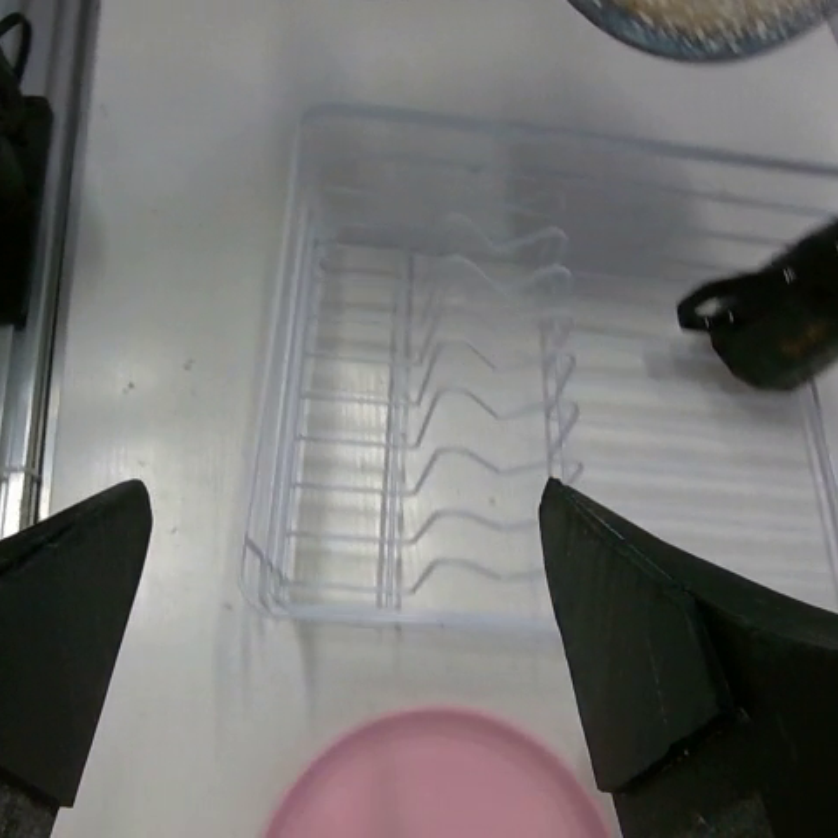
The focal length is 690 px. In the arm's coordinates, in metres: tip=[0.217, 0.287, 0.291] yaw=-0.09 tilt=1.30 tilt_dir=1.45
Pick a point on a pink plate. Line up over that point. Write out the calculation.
Pink plate: pixel (416, 772)
Where the gripper would land: (317, 641)
Gap right in the picture: about 0.056 m
Gap up in the picture: about -0.069 m
Picture right, in the arm's axes = (cos(yaw), sin(yaw)) = (cos(-0.09), sin(-0.09)) = (0.996, -0.090)
Picture up, in the arm's axes = (-sin(yaw), cos(yaw)) = (0.090, 0.996)
Move = gap right * picture right + gap up * picture up = 0.056 * (0.996, -0.090) + (-0.069) * (0.090, 0.996) = (0.050, -0.074) m
Goal = tip + move = (0.217, 0.287) + (0.050, -0.074) = (0.267, 0.213) m
Length of the move = sqrt(0.050^2 + (-0.074)^2) = 0.089 m
Lined up to begin with (within 0.02 m)? 0.089 >= 0.02, so no
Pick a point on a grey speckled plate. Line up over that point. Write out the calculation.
Grey speckled plate: pixel (680, 39)
Where the gripper would land: (317, 641)
Gap right in the picture: about 0.176 m
Gap up in the picture: about 0.283 m
Picture right, in the arm's axes = (cos(yaw), sin(yaw)) = (cos(-0.09), sin(-0.09)) = (0.996, -0.090)
Picture up, in the arm's axes = (-sin(yaw), cos(yaw)) = (0.090, 0.996)
Move = gap right * picture right + gap up * picture up = 0.176 * (0.996, -0.090) + 0.283 * (0.090, 0.996) = (0.201, 0.266) m
Goal = tip + move = (0.217, 0.287) + (0.201, 0.266) = (0.418, 0.553) m
Length of the move = sqrt(0.201^2 + 0.266^2) = 0.333 m
Lined up to begin with (within 0.02 m)? 0.333 >= 0.02, so no
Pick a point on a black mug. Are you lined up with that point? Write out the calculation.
Black mug: pixel (781, 322)
Where the gripper would land: (317, 641)
Gap right in the picture: about 0.283 m
Gap up in the picture: about 0.187 m
Picture right, in the arm's axes = (cos(yaw), sin(yaw)) = (cos(-0.09), sin(-0.09)) = (0.996, -0.090)
Picture up, in the arm's axes = (-sin(yaw), cos(yaw)) = (0.090, 0.996)
Move = gap right * picture right + gap up * picture up = 0.283 * (0.996, -0.090) + 0.187 * (0.090, 0.996) = (0.299, 0.161) m
Goal = tip + move = (0.217, 0.287) + (0.299, 0.161) = (0.516, 0.448) m
Length of the move = sqrt(0.299^2 + 0.161^2) = 0.340 m
Lined up (within 0.02 m)? 0.340 >= 0.02, so no
